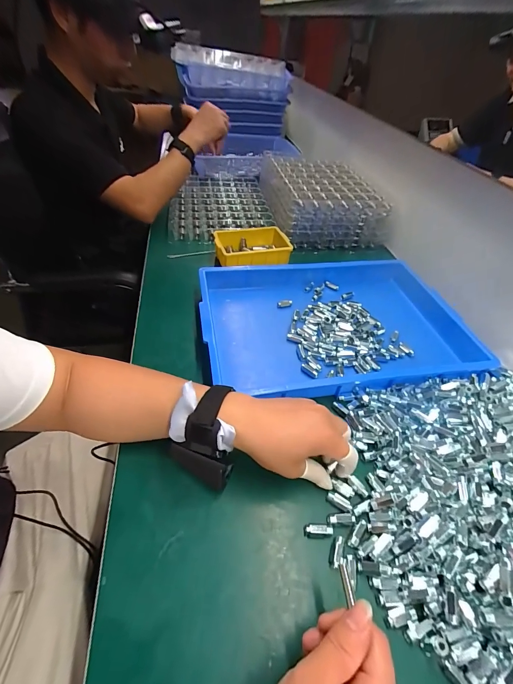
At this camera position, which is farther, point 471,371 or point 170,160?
point 170,160

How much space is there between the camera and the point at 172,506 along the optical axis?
0.332 meters

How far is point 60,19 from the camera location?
613 millimetres

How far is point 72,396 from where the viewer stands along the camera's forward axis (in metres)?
0.357

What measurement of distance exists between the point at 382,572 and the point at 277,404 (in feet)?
0.602

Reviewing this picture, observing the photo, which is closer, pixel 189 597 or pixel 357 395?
pixel 189 597

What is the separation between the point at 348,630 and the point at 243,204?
88.5 cm

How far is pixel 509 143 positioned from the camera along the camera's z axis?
48.21 inches

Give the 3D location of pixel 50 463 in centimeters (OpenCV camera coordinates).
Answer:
(-30.3, 17.8, 45.9)

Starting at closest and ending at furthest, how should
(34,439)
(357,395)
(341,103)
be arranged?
1. (357,395)
2. (34,439)
3. (341,103)

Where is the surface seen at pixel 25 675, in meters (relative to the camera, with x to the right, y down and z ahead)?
(-0.257, 0.371, 0.347)

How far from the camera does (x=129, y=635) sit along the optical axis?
26.1cm

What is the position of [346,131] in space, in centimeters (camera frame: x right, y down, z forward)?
(29.6, -69.3, 103.0)

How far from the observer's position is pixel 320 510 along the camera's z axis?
34.0cm

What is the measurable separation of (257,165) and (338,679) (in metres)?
1.102

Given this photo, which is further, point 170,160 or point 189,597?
point 170,160

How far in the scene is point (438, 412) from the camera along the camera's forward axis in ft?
1.309

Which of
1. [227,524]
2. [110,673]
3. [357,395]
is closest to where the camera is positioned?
[110,673]

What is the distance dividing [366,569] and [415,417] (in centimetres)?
18.2

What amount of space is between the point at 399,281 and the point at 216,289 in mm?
373

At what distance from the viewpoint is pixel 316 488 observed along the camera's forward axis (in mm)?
355

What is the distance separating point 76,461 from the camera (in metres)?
0.480

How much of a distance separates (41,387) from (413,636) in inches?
16.04
